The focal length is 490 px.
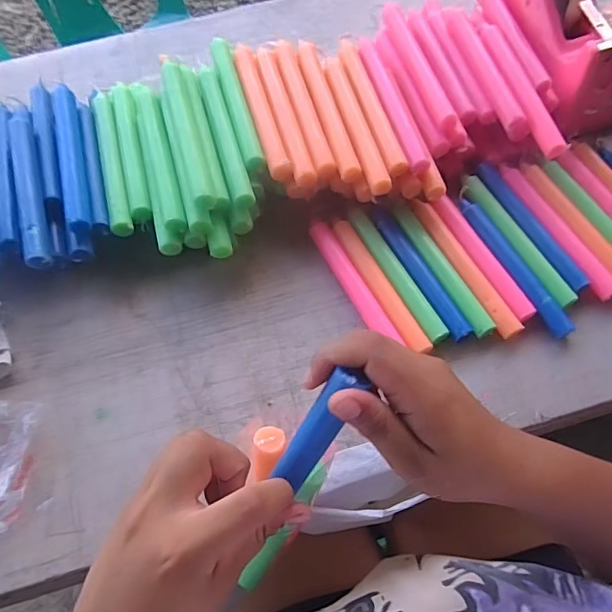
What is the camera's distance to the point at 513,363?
0.410 meters

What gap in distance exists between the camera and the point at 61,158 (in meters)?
0.498

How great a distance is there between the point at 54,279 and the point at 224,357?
182 millimetres

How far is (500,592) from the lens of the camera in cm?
29.1

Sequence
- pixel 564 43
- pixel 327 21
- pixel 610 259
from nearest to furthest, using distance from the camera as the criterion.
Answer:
pixel 610 259
pixel 564 43
pixel 327 21

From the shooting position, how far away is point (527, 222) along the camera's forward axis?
45.4cm

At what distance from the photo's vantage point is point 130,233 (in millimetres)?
476

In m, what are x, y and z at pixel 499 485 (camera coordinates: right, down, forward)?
(0.104, 0.096, 0.238)

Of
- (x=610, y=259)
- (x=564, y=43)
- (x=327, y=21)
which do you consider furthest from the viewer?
(x=327, y=21)

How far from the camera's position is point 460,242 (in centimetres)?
45.6

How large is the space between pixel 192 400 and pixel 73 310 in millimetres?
154

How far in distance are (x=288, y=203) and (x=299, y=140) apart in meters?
0.061

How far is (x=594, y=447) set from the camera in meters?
0.994

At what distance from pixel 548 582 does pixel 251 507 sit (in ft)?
0.781

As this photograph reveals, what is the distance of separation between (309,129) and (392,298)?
0.173 metres

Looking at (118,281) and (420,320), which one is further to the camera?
(118,281)

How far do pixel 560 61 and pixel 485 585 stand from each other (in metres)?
0.476

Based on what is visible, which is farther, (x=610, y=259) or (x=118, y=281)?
(x=118, y=281)

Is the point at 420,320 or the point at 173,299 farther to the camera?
the point at 173,299

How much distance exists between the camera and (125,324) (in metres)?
0.479

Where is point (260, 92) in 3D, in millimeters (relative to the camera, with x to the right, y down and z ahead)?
(-38, -195, 500)

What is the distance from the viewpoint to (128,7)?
1.839 metres

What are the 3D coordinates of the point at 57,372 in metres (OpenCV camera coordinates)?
(-0.220, 0.066, 0.464)
